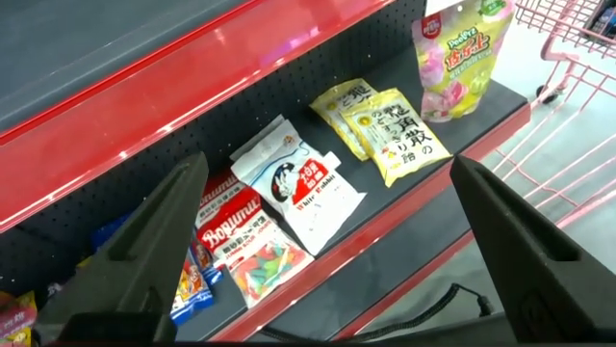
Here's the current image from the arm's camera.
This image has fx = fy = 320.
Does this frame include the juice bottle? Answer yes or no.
No
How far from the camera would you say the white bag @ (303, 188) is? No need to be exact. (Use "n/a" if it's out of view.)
545 millimetres
